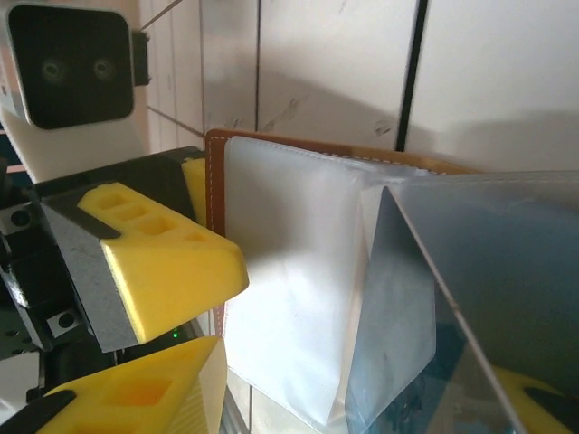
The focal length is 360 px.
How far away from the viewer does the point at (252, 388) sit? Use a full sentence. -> The range from the camera to the point at (252, 388) is 23.7 cm.
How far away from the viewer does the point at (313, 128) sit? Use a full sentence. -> The range from the camera to the point at (313, 128) is 13.5 cm.
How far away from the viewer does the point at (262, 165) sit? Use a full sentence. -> The range from the camera to the point at (262, 165) is 11.6 cm.
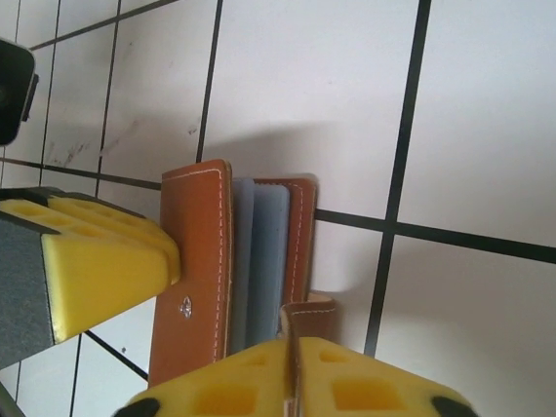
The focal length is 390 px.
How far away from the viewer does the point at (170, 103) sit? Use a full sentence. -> The range from the camera to the point at (170, 103) is 20.2 cm.
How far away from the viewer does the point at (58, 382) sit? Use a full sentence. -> The range from the camera to the point at (58, 382) is 27.1 cm.
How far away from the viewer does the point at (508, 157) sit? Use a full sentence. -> The range from the camera to the point at (508, 157) is 10.1 cm.
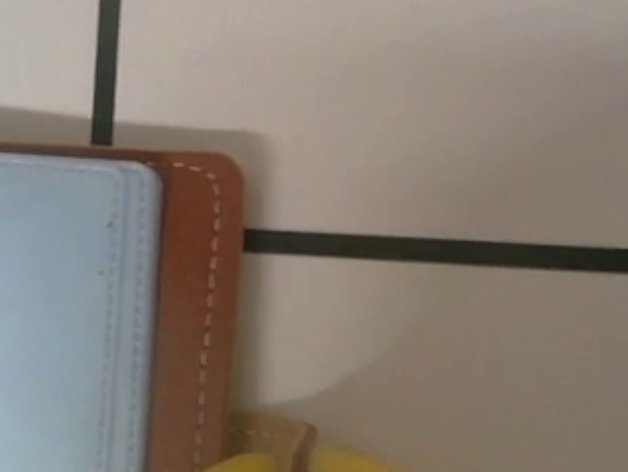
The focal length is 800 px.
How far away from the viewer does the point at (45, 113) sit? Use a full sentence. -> The range from the camera to the point at (45, 113) is 13.3 cm.
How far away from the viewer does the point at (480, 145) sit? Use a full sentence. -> The range from the camera to the point at (480, 145) is 12.6 cm.
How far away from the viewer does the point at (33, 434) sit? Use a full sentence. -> The range from the camera to the point at (33, 434) is 12.7 cm.
